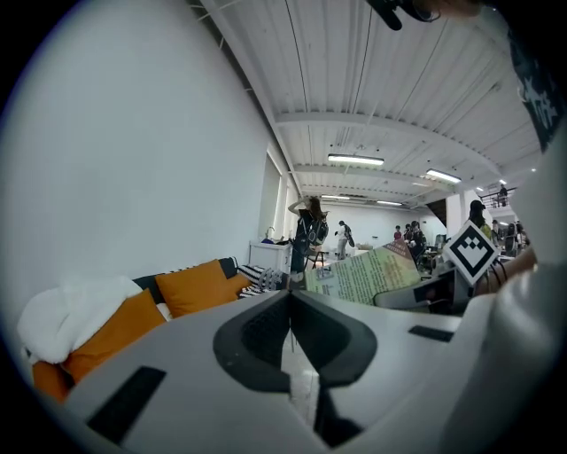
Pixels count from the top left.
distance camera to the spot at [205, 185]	3.2 ft
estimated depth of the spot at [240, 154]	4.6 ft
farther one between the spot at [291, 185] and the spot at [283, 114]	the spot at [291, 185]
